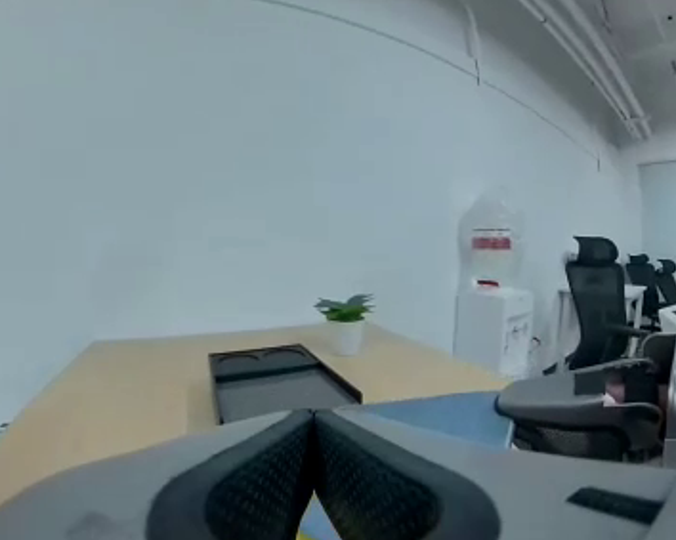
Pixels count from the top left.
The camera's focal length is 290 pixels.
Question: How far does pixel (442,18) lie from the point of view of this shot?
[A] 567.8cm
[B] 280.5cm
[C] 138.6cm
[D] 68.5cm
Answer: [C]

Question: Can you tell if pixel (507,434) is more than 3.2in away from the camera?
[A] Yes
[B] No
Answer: [A]

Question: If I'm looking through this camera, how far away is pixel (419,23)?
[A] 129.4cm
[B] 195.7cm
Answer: [A]

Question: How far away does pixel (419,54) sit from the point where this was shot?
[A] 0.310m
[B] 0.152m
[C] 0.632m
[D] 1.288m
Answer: [D]

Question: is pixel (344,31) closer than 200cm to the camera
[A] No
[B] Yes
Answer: [B]

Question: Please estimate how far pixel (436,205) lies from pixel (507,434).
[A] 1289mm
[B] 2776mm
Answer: [A]

